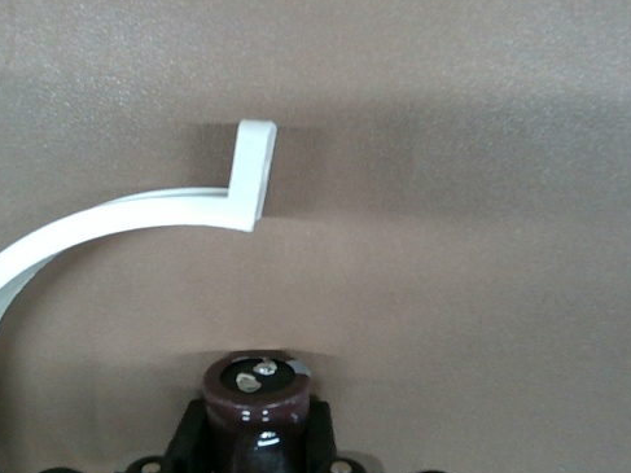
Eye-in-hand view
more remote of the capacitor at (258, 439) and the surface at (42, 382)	surface at (42, 382)
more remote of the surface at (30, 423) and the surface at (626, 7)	surface at (30, 423)
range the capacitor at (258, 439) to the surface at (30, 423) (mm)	82
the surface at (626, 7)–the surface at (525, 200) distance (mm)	53
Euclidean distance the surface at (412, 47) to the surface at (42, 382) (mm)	147
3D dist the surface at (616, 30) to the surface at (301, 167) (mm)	88
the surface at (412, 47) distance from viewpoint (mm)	133
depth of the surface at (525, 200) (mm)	145
